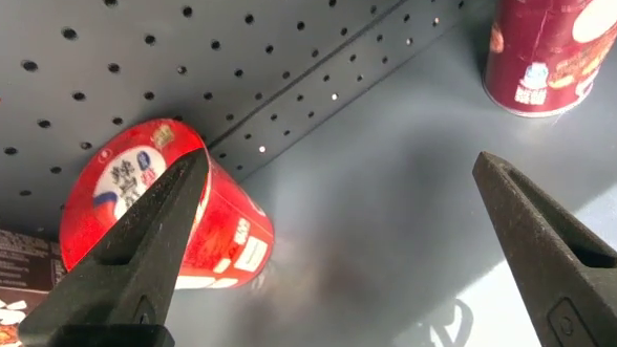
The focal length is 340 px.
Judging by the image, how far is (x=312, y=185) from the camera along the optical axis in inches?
10.98

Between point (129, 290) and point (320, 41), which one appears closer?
point (129, 290)

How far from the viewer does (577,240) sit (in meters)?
0.08

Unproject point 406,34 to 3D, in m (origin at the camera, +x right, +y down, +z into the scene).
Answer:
(0.076, -0.108, 0.268)

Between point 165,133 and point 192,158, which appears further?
point 165,133

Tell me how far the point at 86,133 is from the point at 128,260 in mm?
162

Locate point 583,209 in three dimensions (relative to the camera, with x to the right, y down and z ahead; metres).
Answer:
(0.159, 0.021, 0.194)

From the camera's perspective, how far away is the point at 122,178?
201 millimetres

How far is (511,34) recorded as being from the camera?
0.686 ft

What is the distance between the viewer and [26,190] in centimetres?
21.4

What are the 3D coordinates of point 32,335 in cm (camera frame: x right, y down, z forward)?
(-5.0, 3.0, 6.2)

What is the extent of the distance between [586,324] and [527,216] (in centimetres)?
2.9

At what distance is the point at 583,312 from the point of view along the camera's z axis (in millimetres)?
72

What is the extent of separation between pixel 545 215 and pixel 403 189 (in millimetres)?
150

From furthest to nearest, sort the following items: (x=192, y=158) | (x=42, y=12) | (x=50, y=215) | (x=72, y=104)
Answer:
1. (x=50, y=215)
2. (x=72, y=104)
3. (x=42, y=12)
4. (x=192, y=158)

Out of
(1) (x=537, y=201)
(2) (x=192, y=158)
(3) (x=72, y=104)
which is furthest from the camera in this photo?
(3) (x=72, y=104)

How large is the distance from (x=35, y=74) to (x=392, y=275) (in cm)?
22.7

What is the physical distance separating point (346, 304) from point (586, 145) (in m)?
0.18

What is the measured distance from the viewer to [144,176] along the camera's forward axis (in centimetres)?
19.6

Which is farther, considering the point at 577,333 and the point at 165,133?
the point at 165,133

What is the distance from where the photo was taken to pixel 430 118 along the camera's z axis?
0.25 m

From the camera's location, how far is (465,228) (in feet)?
0.70

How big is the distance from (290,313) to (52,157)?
0.591ft
